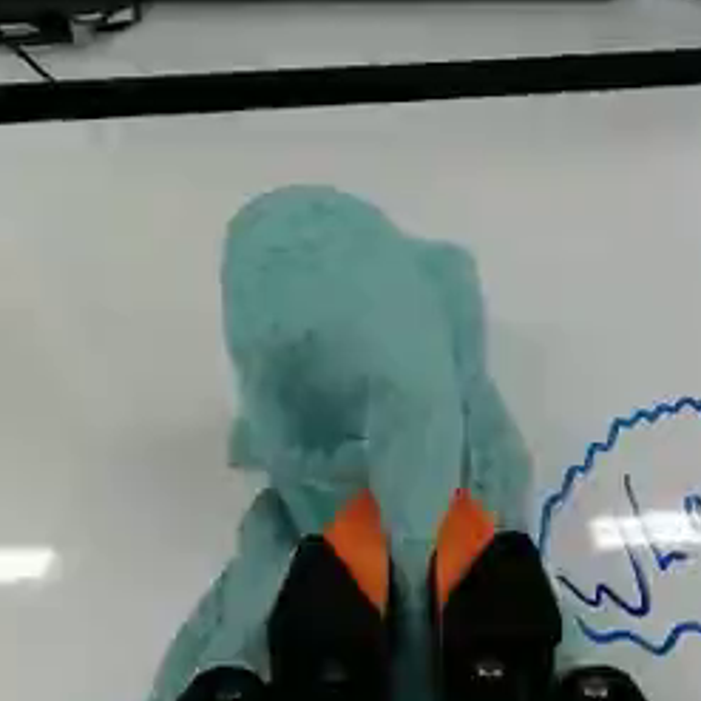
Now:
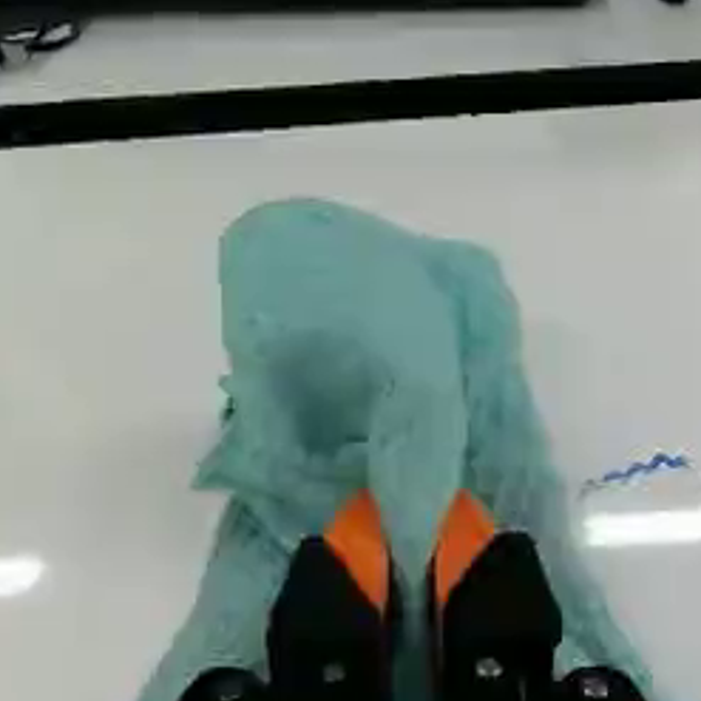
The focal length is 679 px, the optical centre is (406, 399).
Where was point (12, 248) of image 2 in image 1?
[86, 208]
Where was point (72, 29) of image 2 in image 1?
[134, 12]
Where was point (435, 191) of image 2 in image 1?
[475, 163]
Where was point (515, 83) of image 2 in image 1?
[548, 67]
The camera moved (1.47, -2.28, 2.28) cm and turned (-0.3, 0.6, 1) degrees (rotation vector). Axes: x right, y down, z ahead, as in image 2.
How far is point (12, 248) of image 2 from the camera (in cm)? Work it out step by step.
Same point in image 1: (86, 208)
Lens distortion: small
Corrected for the turn = (86, 208) rotated by (0.3, -0.6, -1) degrees = (73, 209)
Disparity in x = 73 − 12 = 61 px
Pixels from centre = 73 − 406 = -333 px
Depth = (focal length × move right − pixels from centre × move ahead) ÷ disparity = (679 × 1.47 − (-333) × 2.28) ÷ 61 = (998.13 − (-759.24)) ÷ 61 = 1757.37 ÷ 61 = 28.8 cm
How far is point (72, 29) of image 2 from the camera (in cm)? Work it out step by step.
Same point in image 1: (134, 12)
Lens distortion: small
Corrected for the turn = (134, 12) rotated by (0.3, -0.6, -1) degrees = (118, 10)
Disparity in x = 118 − 72 = 46 px
Pixels from centre = 118 − 406 = -288 px
Depth = (focal length × move right − pixels from centre × move ahead) ÷ disparity = (679 × 1.47 − (-288) × 2.28) ÷ 46 = (998.13 − (-656.64)) ÷ 46 = 1654.77 ÷ 46 = 36.0 cm
